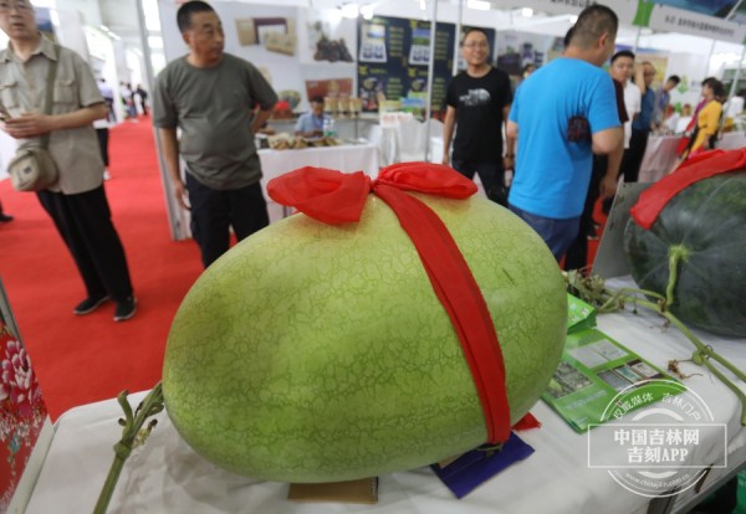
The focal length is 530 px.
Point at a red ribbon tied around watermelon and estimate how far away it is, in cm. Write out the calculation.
Pixel: (429, 247)
Endpoints: (320, 168), (509, 436)
Span in the image = √((509 - 320)² + (436 - 168)²) = 328 px
Physical span ≈ 49.5 cm
Depth = focal length × physical span / span in the image = 530 × 49.5 / 328 = 80.0 cm
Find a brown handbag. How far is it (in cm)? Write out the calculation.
Pixel: (36, 154)
Endpoints: (27, 190), (59, 47)
Span in the image = √((59 - 27)² + (190 - 47)²) = 147 px
Physical span ≈ 61.0 cm
Depth = focal length × physical span / span in the image = 530 × 61.0 / 147 = 219.9 cm
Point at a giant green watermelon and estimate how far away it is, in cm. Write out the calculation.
Pixel: (353, 344)
Endpoints: (163, 392), (562, 288)
Span in the image = √((562 - 163)² + (392 - 288)²) = 412 px
Physical span ≈ 59.6 cm
Depth = focal length × physical span / span in the image = 530 × 59.6 / 412 = 76.7 cm
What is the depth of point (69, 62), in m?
2.244
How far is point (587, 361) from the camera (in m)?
1.147
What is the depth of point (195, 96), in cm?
236.8
